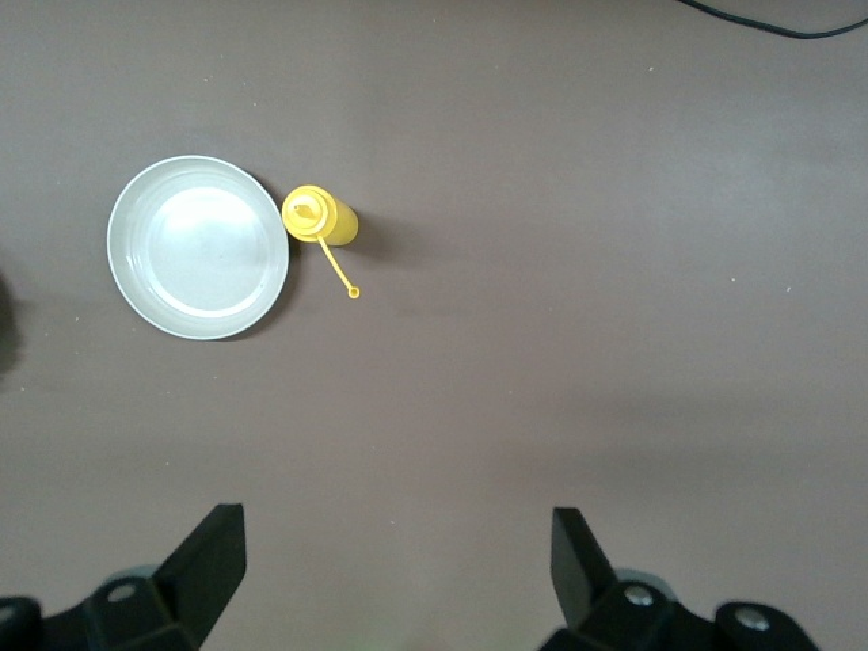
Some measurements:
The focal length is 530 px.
[request] Is the yellow squeeze bottle near (318, 216) leftwards compared to the claw? Write 1 for yes and 0 for no.
[reply] 1
[request] From the camera, how far is the yellow squeeze bottle near (318, 216), in centimetres?
[reply] 44.0cm
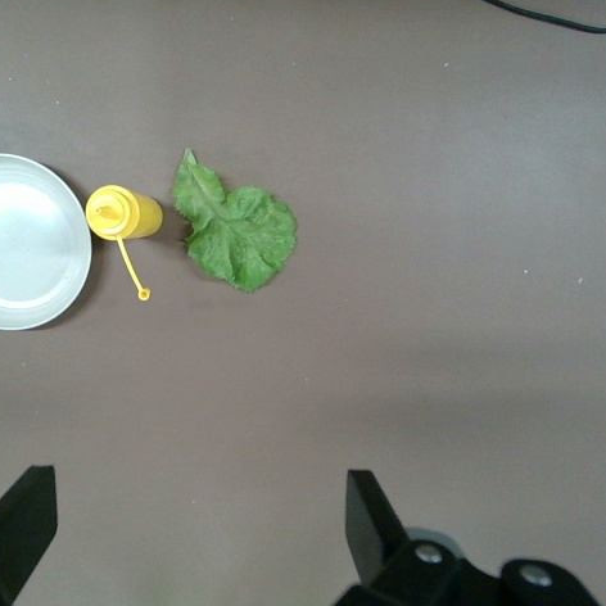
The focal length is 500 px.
[request] Is the yellow squeeze bottle near (122, 213) leftwards compared to the claw? Write 1 for yes and 0 for no.
[reply] 1
[request] From the camera, how far is the green lettuce leaf near (242, 239), in centimetres?
[reply] 56.5cm
